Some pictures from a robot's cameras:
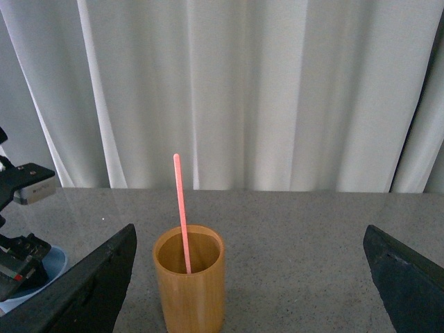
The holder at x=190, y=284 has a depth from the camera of 28 centimetres.
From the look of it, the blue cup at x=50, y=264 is 34 centimetres from the camera.
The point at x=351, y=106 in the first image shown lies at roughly 56 centimetres from the camera.
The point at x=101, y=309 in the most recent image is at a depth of 8 centimetres.
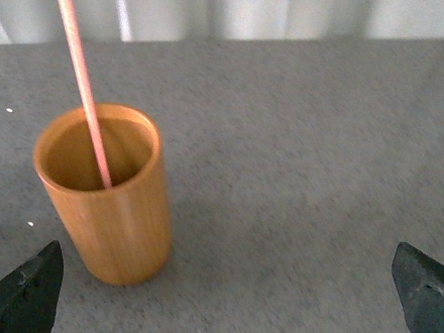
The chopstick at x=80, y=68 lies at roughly 26 centimetres from the camera.
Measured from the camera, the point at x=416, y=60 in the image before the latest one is 49 centimetres away.
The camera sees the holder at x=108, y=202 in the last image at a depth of 23 centimetres.
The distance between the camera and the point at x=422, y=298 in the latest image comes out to 9 centimetres.
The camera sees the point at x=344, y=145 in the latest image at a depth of 43 centimetres.
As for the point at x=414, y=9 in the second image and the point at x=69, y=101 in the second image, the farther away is the point at x=414, y=9 in the second image.
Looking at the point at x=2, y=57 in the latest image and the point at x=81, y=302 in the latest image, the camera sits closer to the point at x=81, y=302 in the latest image.
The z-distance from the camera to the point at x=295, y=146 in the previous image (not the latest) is 58 centimetres.
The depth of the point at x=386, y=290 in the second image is 33 centimetres.
